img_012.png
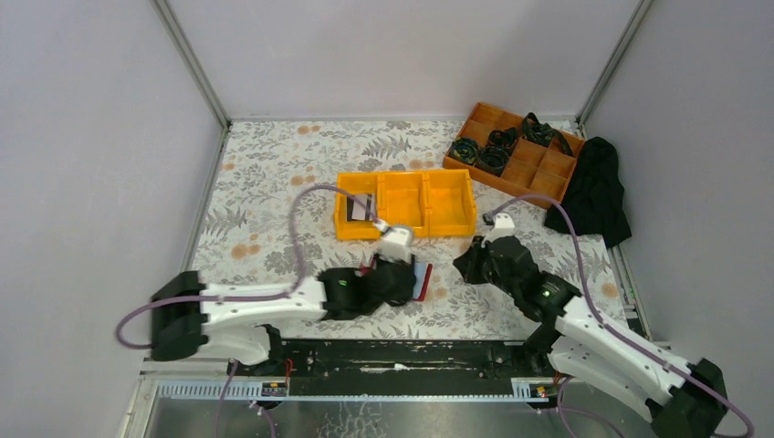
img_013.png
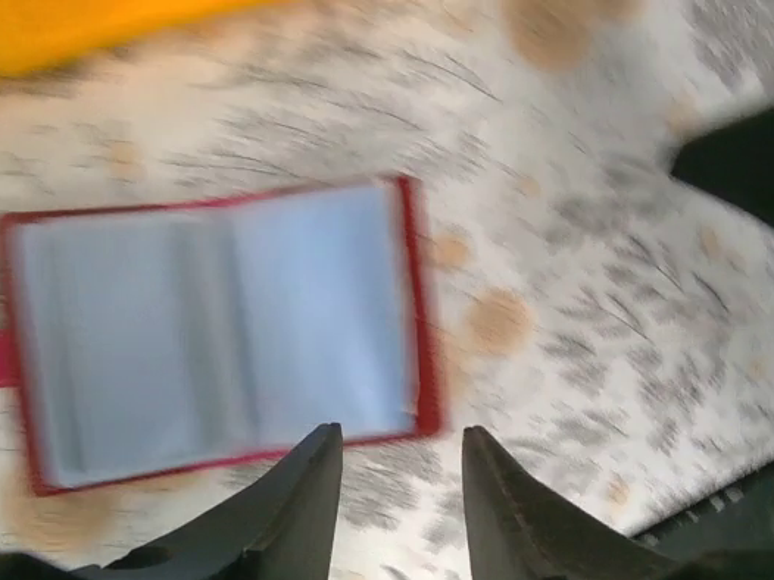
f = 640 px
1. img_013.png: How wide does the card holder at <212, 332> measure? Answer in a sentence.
It's about 0.101 meters across.
